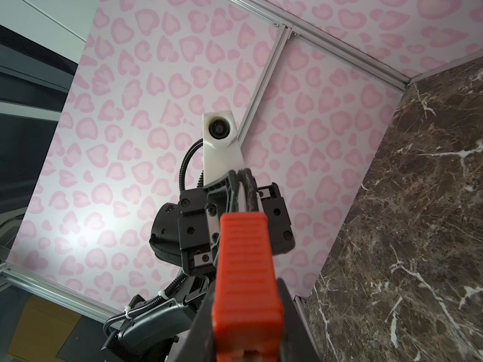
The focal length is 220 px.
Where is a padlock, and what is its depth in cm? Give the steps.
Pixel: (245, 276)
Edges: (215, 286), (277, 286)
Apparent size = 277 - 215 = 62 px
Actual size ≈ 2.0 cm
Depth = focal length * actual size / apparent size = 220 * 2.0 / 62 = 7.1 cm
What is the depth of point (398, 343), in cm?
36.7
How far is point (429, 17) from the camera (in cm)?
45.6
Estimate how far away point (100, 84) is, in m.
0.686
